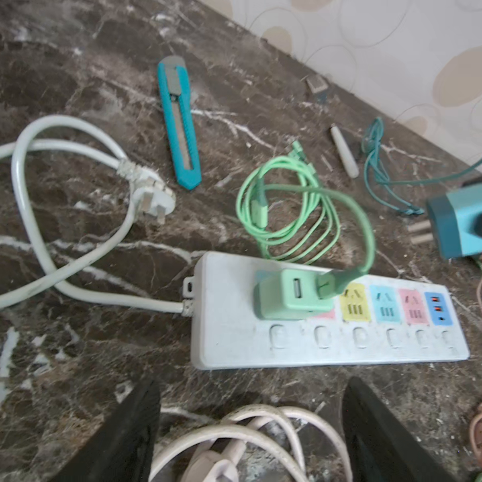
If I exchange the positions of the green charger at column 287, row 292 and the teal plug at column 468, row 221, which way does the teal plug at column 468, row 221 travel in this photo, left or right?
left
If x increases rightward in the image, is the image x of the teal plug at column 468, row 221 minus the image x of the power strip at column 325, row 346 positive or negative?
positive
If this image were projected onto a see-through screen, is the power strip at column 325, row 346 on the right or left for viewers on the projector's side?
right
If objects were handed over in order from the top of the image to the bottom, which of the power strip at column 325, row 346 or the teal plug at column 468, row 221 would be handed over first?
the teal plug
